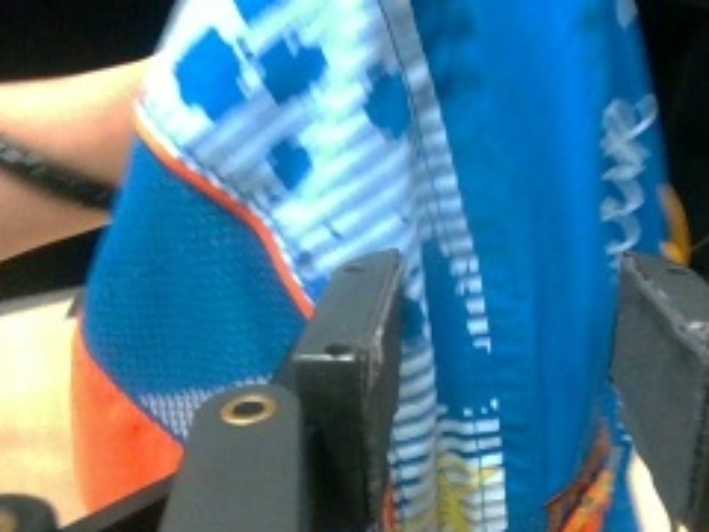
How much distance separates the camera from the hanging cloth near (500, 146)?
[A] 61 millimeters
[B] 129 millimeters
B
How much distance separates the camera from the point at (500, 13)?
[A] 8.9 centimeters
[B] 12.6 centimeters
B
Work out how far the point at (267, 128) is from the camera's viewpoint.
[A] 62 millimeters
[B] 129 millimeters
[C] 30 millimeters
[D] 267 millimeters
B
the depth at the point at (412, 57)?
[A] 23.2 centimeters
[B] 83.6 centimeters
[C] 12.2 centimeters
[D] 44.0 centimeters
C
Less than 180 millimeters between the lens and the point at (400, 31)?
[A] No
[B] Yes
B
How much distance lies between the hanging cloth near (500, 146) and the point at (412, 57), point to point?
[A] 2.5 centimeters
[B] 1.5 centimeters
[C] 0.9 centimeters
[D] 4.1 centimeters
A
